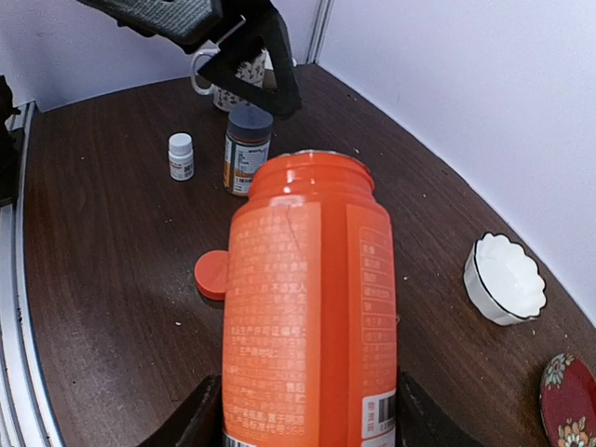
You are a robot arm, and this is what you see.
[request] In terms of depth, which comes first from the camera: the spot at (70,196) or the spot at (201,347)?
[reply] The spot at (201,347).
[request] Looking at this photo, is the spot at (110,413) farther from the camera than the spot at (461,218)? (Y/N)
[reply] N.
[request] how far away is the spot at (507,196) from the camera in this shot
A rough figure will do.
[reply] ~52 cm.
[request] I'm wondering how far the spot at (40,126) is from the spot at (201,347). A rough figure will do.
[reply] ~51 cm.
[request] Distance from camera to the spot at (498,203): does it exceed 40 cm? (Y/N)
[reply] Y.
